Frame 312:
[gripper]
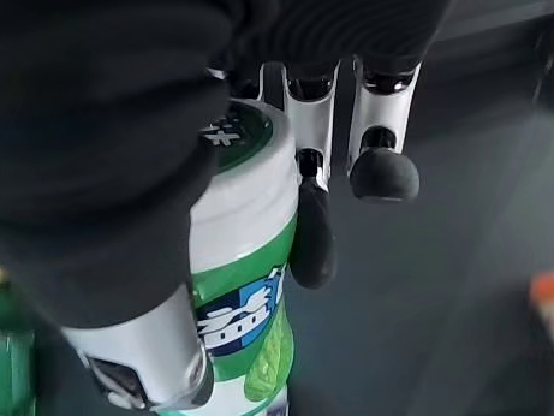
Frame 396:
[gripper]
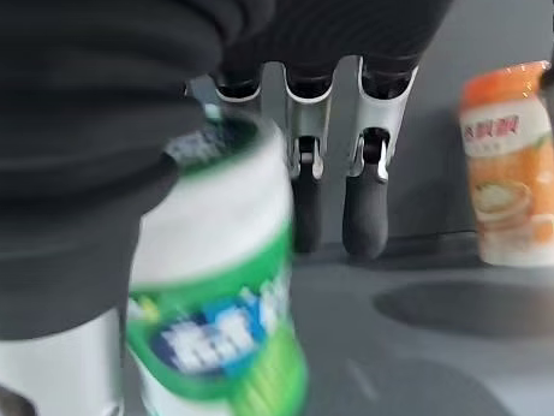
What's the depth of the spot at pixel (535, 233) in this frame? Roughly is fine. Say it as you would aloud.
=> Twenty-eight centimetres
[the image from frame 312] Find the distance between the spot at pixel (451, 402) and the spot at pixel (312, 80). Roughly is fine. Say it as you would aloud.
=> Thirty-nine centimetres
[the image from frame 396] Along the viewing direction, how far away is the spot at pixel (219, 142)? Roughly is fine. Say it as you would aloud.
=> Nine centimetres
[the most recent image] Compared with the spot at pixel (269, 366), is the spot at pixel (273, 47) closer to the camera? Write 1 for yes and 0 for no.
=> 1
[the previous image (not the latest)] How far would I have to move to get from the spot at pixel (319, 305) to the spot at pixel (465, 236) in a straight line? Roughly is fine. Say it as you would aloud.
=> Seventeen centimetres
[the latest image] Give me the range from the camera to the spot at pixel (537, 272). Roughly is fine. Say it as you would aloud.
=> Twenty-eight centimetres
